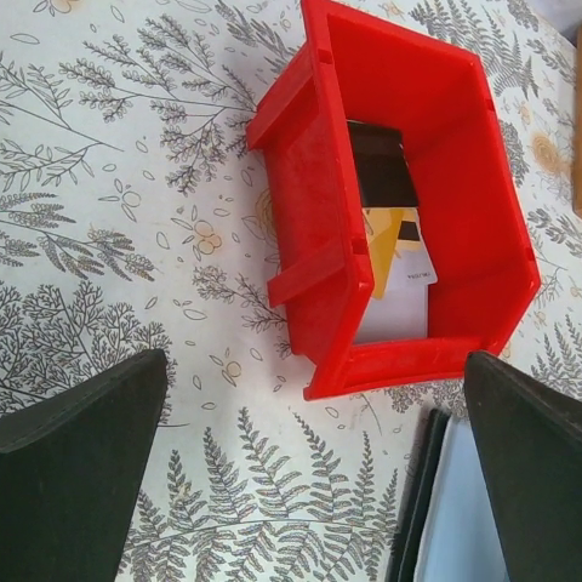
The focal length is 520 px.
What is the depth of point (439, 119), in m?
0.313
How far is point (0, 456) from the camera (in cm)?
7.5
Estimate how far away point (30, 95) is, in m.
0.234
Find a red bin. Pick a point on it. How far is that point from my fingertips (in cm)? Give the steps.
Where the fingertips would meet: pixel (316, 362), depth ≈ 14.9 cm
Red bin: pixel (372, 73), depth ≈ 28.2 cm
Ahead = object depth - fingertip depth = 28.2 - 14.9 = 13.3 cm
Right of the fingertips ≈ 2.9 cm
Down from the fingertips ≈ -14.0 cm
Straight-line distance = √(ahead² + right² + down²) = √(13.3² + 2.9² + (-14.0)²) = 19.5 cm
